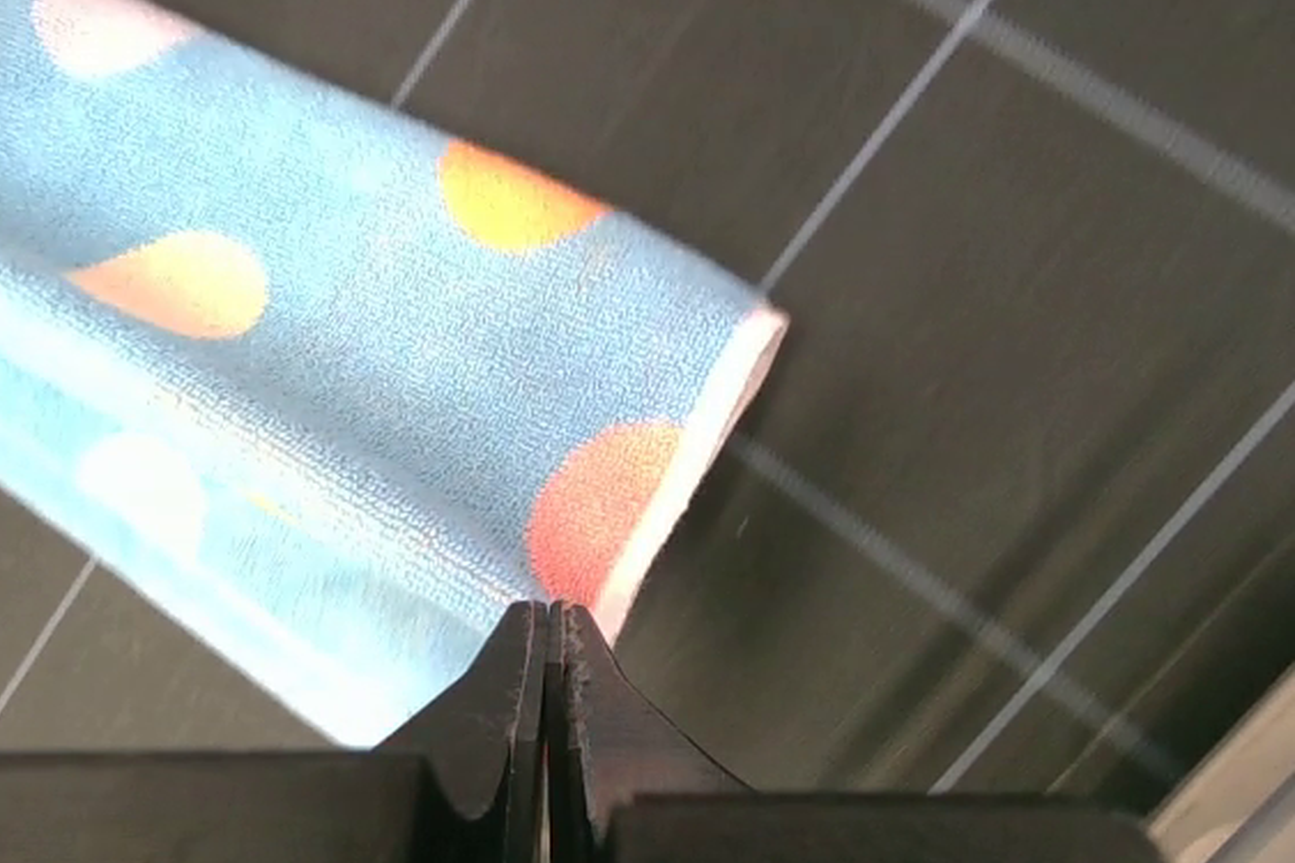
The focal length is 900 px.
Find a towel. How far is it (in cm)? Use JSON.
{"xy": [346, 380], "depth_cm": 22.5}
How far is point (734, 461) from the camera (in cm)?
21.8
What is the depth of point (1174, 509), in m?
0.195
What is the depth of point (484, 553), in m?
0.173
